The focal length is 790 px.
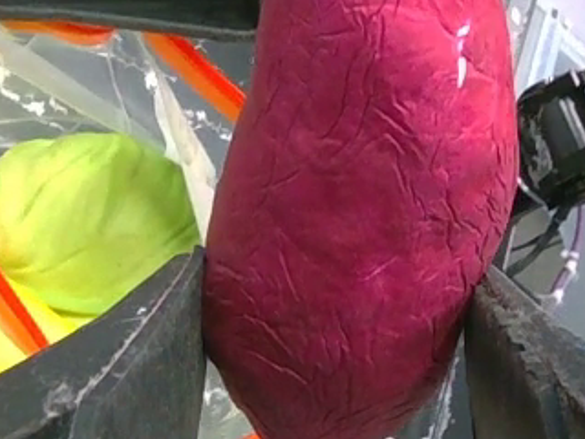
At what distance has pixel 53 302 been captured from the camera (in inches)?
11.09

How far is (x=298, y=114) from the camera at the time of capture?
12.0 centimetres

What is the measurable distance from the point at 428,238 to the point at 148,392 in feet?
0.157

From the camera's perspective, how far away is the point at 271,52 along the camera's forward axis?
4.86 inches

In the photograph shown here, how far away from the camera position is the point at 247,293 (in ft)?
0.426

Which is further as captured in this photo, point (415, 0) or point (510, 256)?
point (510, 256)

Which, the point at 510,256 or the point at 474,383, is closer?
the point at 474,383

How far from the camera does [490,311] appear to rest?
0.117 m

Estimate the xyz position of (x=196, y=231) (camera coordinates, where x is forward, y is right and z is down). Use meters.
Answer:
(0.299, -0.035, 0.004)

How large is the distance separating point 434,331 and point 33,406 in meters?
0.067

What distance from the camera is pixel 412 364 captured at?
13.0cm

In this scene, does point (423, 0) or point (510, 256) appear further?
point (510, 256)

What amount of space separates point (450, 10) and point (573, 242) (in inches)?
23.88

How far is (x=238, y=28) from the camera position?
0.198 meters

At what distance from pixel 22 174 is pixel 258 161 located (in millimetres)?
189

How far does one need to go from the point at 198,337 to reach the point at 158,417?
0.095 feet

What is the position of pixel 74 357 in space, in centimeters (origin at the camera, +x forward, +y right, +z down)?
(10.1, -2.7, 1.7)

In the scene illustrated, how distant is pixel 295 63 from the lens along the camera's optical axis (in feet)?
0.391

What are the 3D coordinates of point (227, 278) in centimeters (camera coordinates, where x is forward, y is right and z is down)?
(13.2, -1.0, 1.0)

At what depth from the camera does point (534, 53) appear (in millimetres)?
772

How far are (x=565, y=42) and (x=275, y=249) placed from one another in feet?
2.501
